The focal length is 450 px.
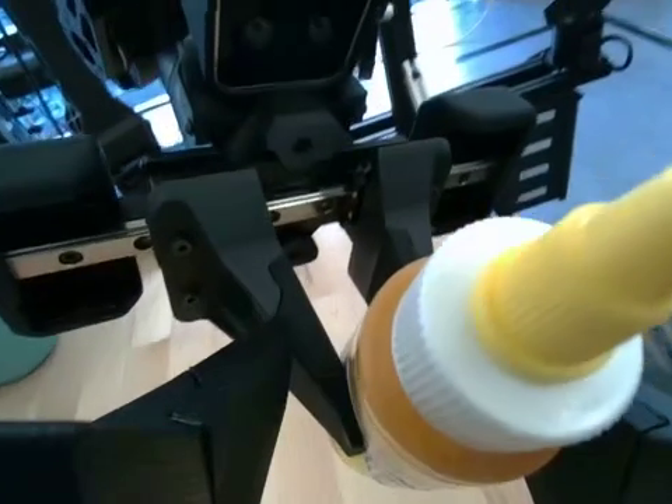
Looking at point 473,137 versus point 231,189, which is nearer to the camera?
point 231,189

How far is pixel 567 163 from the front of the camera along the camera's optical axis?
25.67 inches

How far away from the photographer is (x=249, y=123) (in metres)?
0.142

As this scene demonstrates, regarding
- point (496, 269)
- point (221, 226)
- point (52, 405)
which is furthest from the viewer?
point (52, 405)

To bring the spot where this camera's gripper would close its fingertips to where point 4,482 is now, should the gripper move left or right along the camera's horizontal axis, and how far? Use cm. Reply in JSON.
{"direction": "left", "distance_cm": 3.9}

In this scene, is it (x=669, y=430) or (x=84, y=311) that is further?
(x=84, y=311)

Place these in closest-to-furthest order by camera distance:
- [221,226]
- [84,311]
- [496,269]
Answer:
[496,269]
[221,226]
[84,311]

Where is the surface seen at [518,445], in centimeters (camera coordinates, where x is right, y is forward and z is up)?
(2.3, 5.7, -2.5)

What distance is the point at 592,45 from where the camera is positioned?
53.5 centimetres

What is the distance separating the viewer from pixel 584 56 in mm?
546

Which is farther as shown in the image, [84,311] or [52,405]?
[52,405]

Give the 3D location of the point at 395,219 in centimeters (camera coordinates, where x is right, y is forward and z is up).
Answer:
(1.9, 14.1, 1.0)

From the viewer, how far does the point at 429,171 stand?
0.474 ft

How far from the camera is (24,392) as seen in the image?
0.476 metres

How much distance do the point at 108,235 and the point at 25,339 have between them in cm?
42.8

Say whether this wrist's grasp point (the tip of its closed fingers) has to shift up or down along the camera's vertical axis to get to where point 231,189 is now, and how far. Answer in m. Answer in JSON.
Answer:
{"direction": "up", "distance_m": 0.037}

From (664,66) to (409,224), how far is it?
246.5 centimetres

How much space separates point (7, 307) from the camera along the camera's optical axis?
12.8 cm

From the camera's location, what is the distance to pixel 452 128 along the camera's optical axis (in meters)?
0.161

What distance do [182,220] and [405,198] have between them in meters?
0.067

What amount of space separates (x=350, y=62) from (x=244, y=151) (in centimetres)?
4.6

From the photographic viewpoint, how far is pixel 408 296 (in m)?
0.062

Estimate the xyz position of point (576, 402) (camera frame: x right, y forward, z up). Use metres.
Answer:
(0.029, 0.054, -0.018)

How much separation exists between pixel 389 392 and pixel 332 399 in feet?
0.164

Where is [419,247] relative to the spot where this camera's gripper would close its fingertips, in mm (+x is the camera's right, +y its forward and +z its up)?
(13, 28, 22)

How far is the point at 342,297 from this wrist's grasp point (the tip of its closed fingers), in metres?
0.349

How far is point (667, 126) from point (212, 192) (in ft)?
6.825
